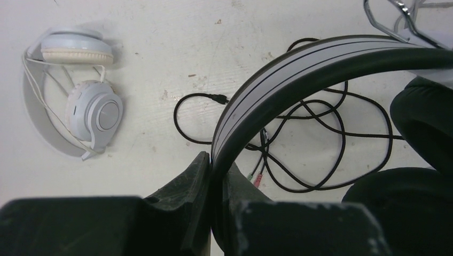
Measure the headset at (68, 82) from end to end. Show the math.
Real size ≈ 19.0 cm
Edge pixels: (58, 27), (84, 160)
Apparent size = √((84 - 58)² + (160 - 27)²) = 136 px
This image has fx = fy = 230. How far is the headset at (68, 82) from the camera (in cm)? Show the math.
Distance from the camera = focal length × real size / apparent size = 230 × 19.0 / 136 = 32.1 cm
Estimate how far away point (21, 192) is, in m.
0.41
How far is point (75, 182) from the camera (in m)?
0.40
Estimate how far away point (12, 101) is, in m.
0.40
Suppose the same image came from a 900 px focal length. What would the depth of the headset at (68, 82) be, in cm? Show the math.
Distance from the camera = focal length × real size / apparent size = 900 × 19.0 / 136 = 125.7 cm
